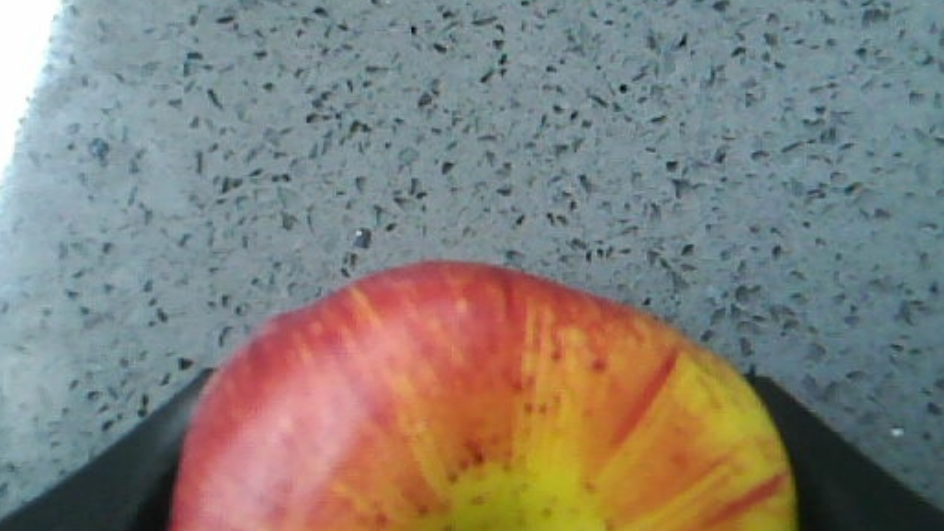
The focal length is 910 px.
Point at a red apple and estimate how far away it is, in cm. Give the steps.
Pixel: (458, 471)
Edge pixels: (180, 472), (790, 472)
Apparent span = 790 - 180 = 610 px
Real span ≈ 6.2 cm
Distance from the camera = focal length × real span / apparent span = 910 × 6.2 / 610 = 9.2 cm
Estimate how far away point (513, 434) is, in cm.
9.0
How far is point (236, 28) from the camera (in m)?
0.16
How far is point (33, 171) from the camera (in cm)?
15.0
